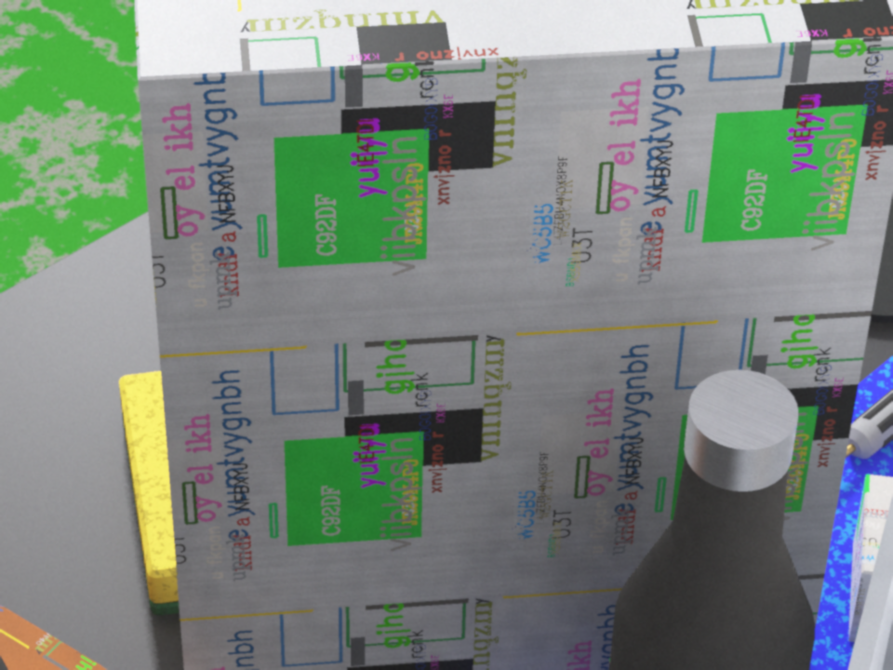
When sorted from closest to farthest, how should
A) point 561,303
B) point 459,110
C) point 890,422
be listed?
point 459,110
point 561,303
point 890,422

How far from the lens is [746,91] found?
77.9 cm

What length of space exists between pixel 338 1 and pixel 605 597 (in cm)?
24.9

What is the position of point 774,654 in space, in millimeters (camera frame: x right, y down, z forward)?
(95, 93, 820)

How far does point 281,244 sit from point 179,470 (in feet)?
0.32

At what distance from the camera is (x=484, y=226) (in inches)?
31.70

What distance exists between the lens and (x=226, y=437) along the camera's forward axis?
0.86 meters

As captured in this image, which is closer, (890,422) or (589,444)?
(589,444)

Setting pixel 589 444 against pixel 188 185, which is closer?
pixel 188 185

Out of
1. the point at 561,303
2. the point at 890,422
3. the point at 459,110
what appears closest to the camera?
the point at 459,110

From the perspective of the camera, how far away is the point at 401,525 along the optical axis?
2.934 ft

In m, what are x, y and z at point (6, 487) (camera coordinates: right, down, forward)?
(-0.165, 0.057, 1.062)

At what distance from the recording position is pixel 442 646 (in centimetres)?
94.0

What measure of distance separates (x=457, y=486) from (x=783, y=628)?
0.12 m

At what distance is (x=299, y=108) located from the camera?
767 millimetres

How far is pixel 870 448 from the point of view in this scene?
106.7cm

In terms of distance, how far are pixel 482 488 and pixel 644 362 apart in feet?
0.23

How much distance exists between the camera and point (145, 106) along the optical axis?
760 mm

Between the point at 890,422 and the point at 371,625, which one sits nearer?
the point at 371,625

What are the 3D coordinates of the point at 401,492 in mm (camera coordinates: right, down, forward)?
(-14, 49, 883)

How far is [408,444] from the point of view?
2.846 ft

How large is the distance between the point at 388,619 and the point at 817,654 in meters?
0.17

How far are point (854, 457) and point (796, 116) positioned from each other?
1.029 feet
